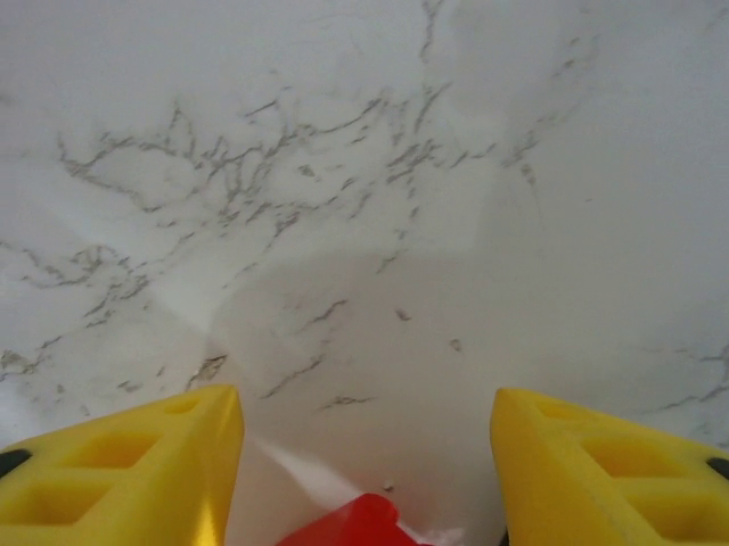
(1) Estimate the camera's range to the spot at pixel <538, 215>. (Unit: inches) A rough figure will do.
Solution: I'd say 4 in.
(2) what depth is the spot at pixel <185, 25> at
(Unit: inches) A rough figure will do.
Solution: Roughly 4 in.
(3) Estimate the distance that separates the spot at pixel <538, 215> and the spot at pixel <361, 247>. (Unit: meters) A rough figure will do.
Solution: About 0.04 m apart.
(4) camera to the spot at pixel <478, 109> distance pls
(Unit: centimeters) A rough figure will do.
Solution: About 11 cm from the camera.
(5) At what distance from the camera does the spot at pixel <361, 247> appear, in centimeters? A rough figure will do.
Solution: The depth is 11 cm.
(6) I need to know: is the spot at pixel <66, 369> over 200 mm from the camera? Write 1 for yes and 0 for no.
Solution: 0
